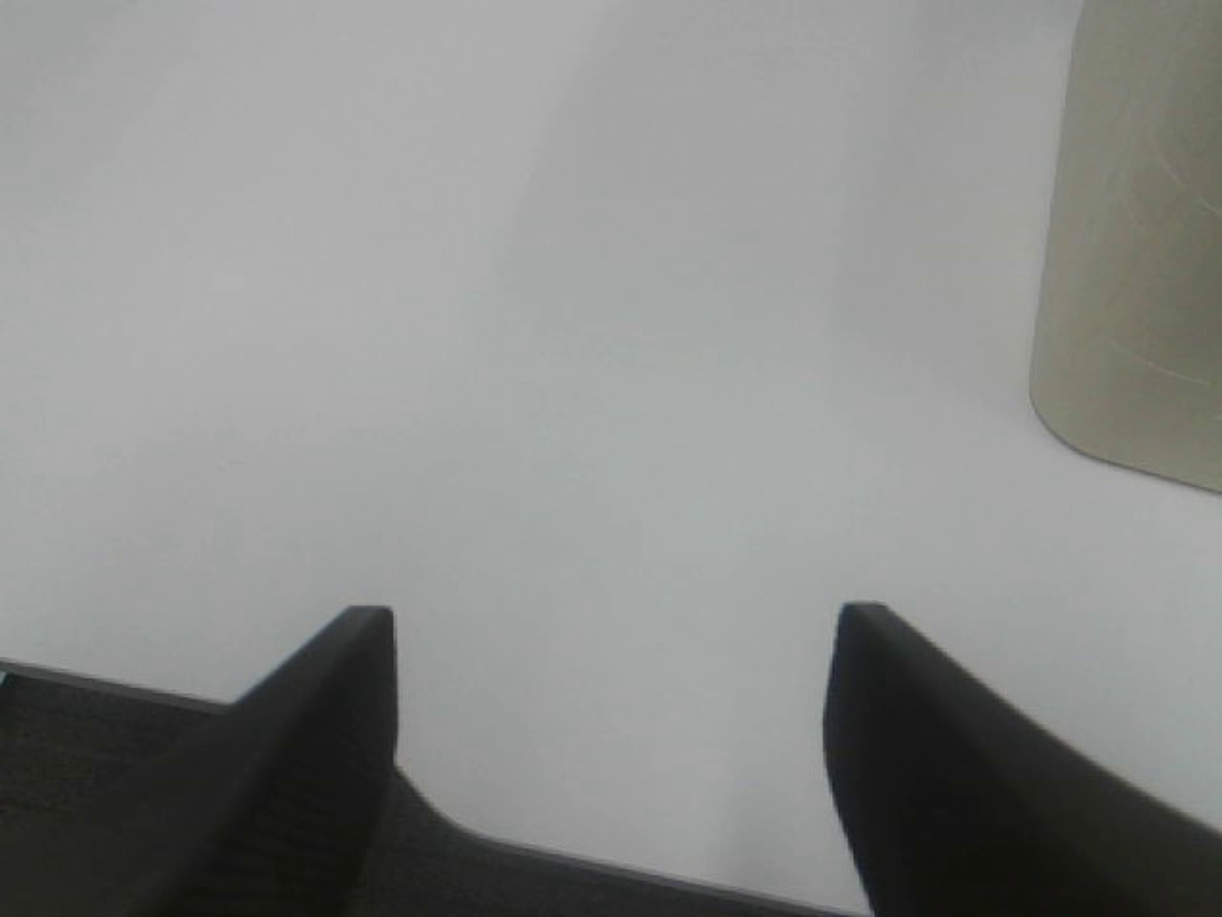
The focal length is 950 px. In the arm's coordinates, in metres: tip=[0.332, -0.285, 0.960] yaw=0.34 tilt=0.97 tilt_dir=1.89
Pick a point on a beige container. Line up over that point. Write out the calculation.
Beige container: at (1135, 249)
Going straight down, the gripper lands: below the image
Gap right in the image ≈ 0.180 m
Gap up in the image ≈ 0.184 m
Image right, in the arm's axes = (cos(yaw), sin(yaw)) = (cos(0.34), sin(0.34)) = (0.943, 0.333)
Image up, in the arm's axes = (-sin(yaw), cos(yaw)) = (-0.333, 0.943)
Move = gap right · image right + gap up · image up = 0.180 · (0.943, 0.333) + 0.184 · (-0.333, 0.943) = (0.108, 0.233) m
Goal = tip + move = (0.332, -0.285) + (0.108, 0.233) = (0.440, -0.052) m
Length of the move = √(0.108² + 0.233²) = 0.257 m
Lined up to begin with (within 0.02 m)? 0.257 ≥ 0.02, so no
